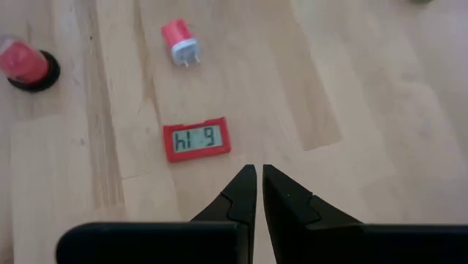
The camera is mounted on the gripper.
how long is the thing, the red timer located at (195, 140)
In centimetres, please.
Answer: 6.1 centimetres
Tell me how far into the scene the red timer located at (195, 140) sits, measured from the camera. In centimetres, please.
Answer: 23.2 centimetres
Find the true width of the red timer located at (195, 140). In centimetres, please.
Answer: 3.3 centimetres
